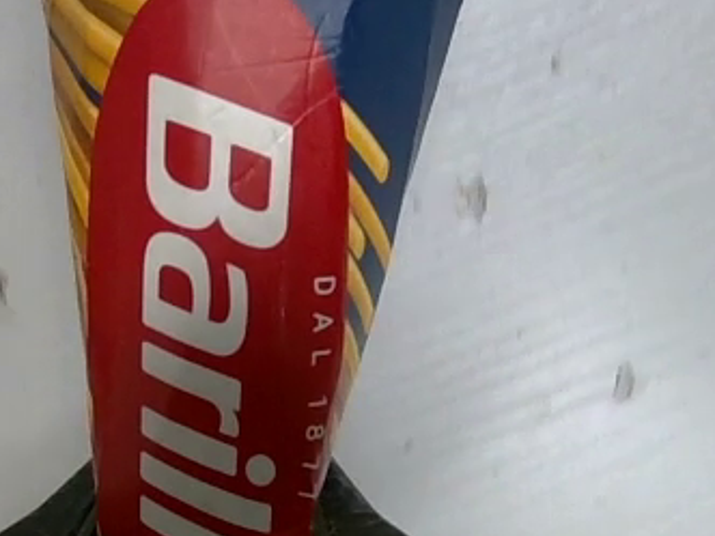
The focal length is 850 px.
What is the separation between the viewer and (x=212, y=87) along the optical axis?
0.272ft

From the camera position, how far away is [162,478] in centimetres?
8.9

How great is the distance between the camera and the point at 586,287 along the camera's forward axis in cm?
16.3

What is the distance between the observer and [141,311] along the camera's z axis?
0.283 feet

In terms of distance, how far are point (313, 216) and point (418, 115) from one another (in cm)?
2.0

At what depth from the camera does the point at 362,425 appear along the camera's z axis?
6.44 inches

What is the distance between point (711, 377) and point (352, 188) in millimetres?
107

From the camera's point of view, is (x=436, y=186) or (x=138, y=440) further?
(x=436, y=186)

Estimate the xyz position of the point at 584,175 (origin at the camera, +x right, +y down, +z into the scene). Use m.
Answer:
(0.040, -0.016, 0.159)

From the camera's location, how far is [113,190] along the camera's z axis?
0.282ft

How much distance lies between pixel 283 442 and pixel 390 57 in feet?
0.136

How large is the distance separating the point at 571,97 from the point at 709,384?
0.060 meters

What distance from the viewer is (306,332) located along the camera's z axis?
0.088 metres

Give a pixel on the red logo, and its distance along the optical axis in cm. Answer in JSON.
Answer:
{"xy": [209, 317], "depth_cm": 8.5}

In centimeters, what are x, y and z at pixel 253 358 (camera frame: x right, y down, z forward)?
(-1.1, 0.9, 8.6)

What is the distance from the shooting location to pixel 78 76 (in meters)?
0.088

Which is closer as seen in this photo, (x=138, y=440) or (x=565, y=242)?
(x=138, y=440)
